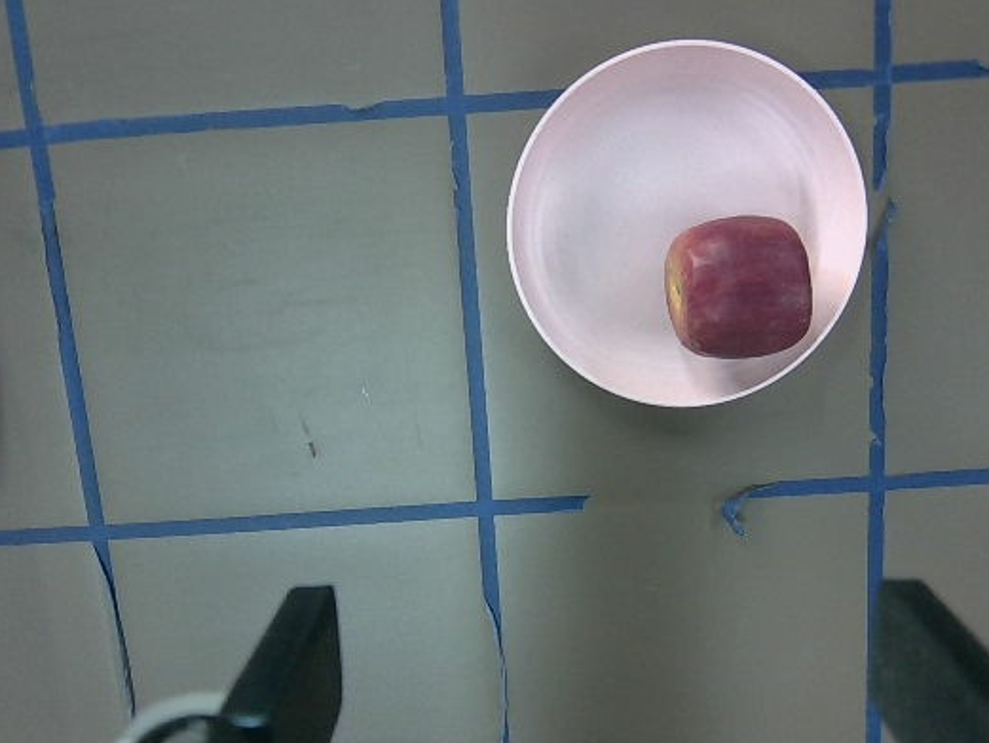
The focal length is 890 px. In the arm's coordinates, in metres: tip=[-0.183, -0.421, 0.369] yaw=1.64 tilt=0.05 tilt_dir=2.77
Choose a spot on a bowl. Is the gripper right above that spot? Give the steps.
Bowl: at (686, 132)
Spot straight below the gripper: (561, 360)
Error right in the picture: about 0.071 m
Error up in the picture: about 0.124 m
Picture right, in the arm's axes = (cos(yaw), sin(yaw)) = (cos(1.64), sin(1.64)) = (-0.069, 0.998)
Picture up, in the arm's axes = (-sin(yaw), cos(yaw)) = (-0.998, -0.069)
Move = error right * picture right + error up * picture up = 0.071 * (-0.069, 0.998) + 0.124 * (-0.998, -0.069) = (-0.129, 0.062) m
Target = tip + move = (-0.183, -0.421) + (-0.129, 0.062) = (-0.312, -0.359) m
Distance to move = sqrt((-0.129)^2 + 0.062^2) = 0.143 m
Lined up (within 0.02 m)? 0.143 >= 0.02, so no
